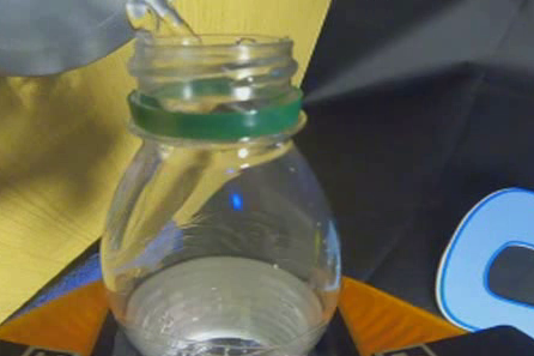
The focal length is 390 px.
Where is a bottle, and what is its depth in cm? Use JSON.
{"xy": [218, 248], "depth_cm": 8.4}
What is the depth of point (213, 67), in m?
0.073
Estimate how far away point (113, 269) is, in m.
0.094
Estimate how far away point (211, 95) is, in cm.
7.4
